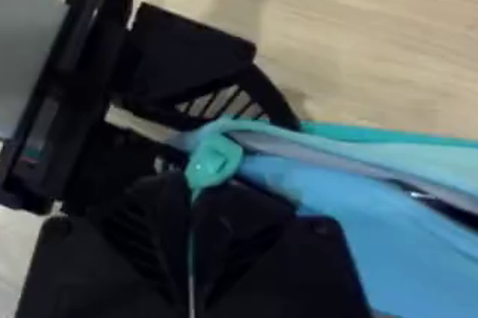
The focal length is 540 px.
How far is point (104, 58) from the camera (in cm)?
20.5
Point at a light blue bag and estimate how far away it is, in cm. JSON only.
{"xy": [452, 280], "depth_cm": 20.7}
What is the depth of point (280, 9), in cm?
32.9
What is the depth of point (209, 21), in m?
0.344
